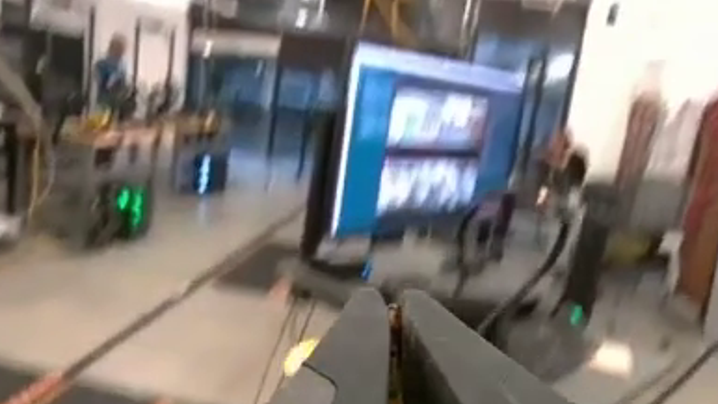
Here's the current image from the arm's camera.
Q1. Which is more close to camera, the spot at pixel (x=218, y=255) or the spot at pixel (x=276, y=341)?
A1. In this photo, of the spot at pixel (x=218, y=255) and the spot at pixel (x=276, y=341), the one closer to the camera is the spot at pixel (x=276, y=341).

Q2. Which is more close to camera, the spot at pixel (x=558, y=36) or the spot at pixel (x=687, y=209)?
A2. In this photo, of the spot at pixel (x=558, y=36) and the spot at pixel (x=687, y=209), the one closer to the camera is the spot at pixel (x=687, y=209).

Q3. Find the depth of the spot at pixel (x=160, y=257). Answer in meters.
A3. The z-distance from the camera to the spot at pixel (x=160, y=257) is 4.43 m.

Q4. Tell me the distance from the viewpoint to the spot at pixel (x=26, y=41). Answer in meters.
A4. The scene depth at the spot at pixel (x=26, y=41) is 4.51 m.

